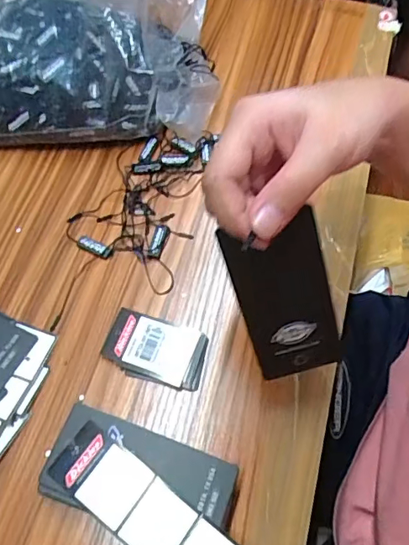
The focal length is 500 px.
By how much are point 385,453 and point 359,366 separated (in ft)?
0.257

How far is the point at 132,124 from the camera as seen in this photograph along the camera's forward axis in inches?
16.39

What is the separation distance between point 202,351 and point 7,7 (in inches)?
12.59

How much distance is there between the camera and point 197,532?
11.35 inches

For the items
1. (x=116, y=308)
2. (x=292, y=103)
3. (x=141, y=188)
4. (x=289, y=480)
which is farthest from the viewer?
(x=141, y=188)

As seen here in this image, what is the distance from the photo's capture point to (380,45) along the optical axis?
49.0 cm

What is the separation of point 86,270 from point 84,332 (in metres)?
0.051

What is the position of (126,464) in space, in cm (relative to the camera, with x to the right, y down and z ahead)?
(-4.6, 11.2, 30.0)

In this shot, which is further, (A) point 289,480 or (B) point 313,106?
(A) point 289,480

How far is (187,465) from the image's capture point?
0.303 metres

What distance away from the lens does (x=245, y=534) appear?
316 mm

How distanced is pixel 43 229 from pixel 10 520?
0.209m

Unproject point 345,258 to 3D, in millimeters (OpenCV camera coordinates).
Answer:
(113, -11, 395)

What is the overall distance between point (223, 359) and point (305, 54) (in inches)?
12.85

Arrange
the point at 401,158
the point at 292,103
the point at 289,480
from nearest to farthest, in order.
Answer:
the point at 292,103 → the point at 401,158 → the point at 289,480

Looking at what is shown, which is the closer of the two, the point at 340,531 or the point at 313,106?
the point at 313,106

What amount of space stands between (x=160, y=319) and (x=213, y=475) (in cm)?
11.6

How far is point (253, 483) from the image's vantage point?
0.327m

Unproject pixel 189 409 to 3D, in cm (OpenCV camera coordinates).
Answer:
(-1.0, 9.4, 34.7)

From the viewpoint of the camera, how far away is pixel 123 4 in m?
0.411

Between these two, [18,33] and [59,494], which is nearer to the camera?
[59,494]

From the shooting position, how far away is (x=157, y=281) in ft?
1.271

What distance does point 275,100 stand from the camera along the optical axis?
22.9cm
